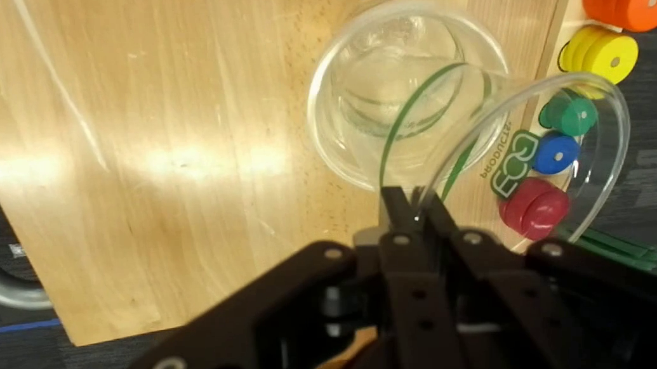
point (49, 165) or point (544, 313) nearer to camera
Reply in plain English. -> From the camera's viewpoint, the closer of point (49, 165) and point (544, 313) is point (544, 313).
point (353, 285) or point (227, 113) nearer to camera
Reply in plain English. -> From the camera's viewpoint, the closer of point (353, 285) and point (227, 113) is point (353, 285).
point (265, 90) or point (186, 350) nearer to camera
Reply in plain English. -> From the camera's viewpoint, the closer of point (265, 90) and point (186, 350) is point (186, 350).
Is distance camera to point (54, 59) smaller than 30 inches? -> Yep
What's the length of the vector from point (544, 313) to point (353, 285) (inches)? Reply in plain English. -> The vector from point (544, 313) to point (353, 285) has a length of 1.8 inches.
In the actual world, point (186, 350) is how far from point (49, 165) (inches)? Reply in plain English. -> The estimated distance from point (49, 165) to point (186, 350) is 11.2 inches.
